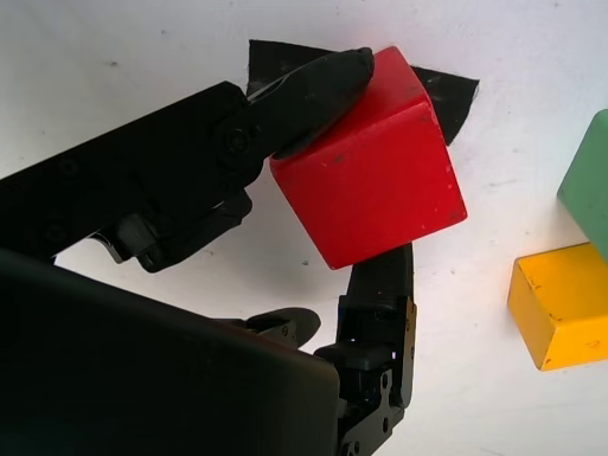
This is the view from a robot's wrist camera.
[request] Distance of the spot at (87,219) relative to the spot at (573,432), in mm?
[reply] Close to 498 millimetres.
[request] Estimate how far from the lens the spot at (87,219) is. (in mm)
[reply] I'd say 76 millimetres.
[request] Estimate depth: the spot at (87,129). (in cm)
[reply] The camera is 16.7 centimetres from the spot at (87,129).
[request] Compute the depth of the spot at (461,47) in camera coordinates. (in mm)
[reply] About 162 millimetres.
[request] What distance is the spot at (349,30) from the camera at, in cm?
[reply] Roughly 15.4 centimetres.
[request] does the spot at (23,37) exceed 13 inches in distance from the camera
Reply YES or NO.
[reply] NO
